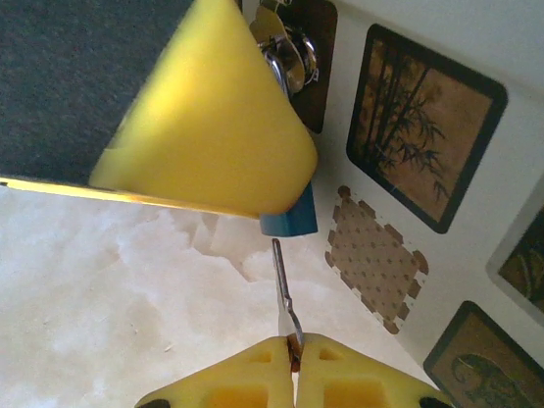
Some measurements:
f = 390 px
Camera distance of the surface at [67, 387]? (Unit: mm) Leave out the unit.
144
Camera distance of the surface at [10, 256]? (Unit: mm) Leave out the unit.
190
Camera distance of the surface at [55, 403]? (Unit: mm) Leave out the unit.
141
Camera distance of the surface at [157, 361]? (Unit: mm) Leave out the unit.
144
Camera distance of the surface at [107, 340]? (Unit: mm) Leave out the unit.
153
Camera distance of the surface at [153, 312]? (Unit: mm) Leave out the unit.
158
